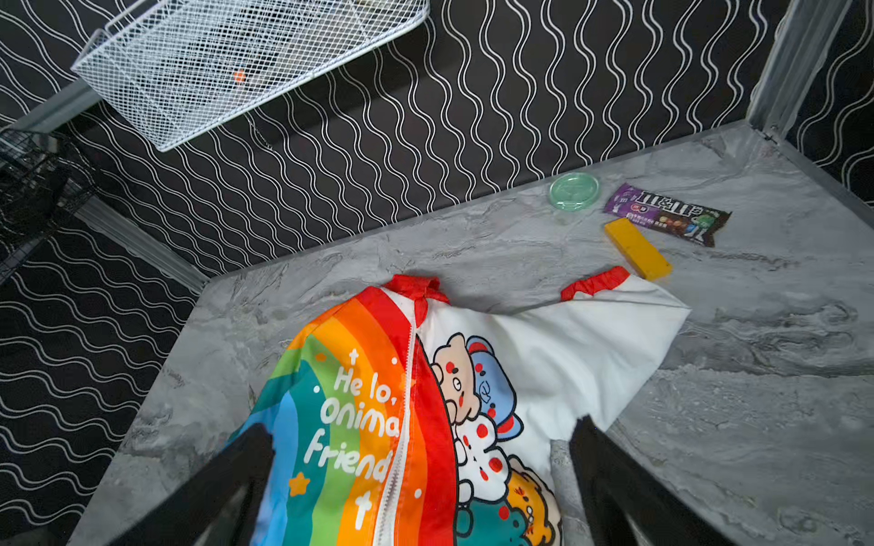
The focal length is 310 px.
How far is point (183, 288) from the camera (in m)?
0.792
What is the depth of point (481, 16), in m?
0.412
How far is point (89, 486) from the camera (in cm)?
55.6
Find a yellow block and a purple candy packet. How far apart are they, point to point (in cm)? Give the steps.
Yellow block: pixel (647, 260), depth ≈ 38.0 cm
Purple candy packet: pixel (653, 211), depth ≈ 41.1 cm
Difference across the image ≈ 7.0 cm
Depth difference = 41.1 − 38.0 = 3.1 cm
Distance = √(difference across the image² + depth difference²) = √(7.0² + 3.1²) = 7.7 cm
